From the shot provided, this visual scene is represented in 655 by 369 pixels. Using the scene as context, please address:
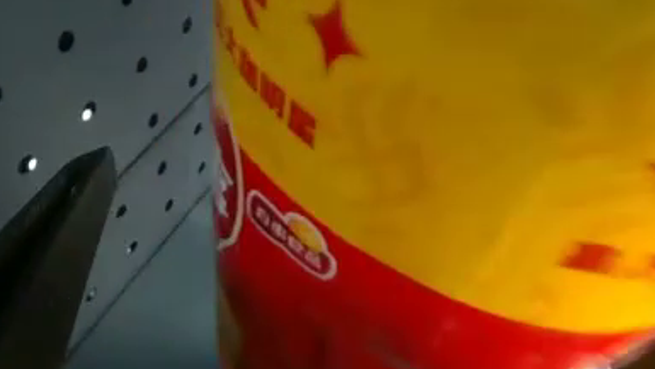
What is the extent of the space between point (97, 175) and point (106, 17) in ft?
0.203

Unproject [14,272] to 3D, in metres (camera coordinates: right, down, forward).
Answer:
(-0.050, 0.014, 0.085)

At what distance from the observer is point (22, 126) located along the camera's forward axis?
0.451ft

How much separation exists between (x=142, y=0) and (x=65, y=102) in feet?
0.126

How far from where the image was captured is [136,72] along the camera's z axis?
17.5 centimetres

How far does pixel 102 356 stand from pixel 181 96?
10.2 cm

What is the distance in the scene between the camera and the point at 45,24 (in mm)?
131

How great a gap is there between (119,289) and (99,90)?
9.0 centimetres

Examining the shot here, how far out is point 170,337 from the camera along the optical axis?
8.31 inches

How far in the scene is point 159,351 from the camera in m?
0.207

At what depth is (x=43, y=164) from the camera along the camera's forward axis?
0.493ft

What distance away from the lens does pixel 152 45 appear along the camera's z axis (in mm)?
175

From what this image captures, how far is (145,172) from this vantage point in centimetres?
20.1

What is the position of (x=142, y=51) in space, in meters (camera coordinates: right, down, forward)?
(-0.058, -0.042, 0.172)

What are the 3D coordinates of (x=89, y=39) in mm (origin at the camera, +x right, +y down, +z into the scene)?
(-65, -39, 148)

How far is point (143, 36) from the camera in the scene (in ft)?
0.557
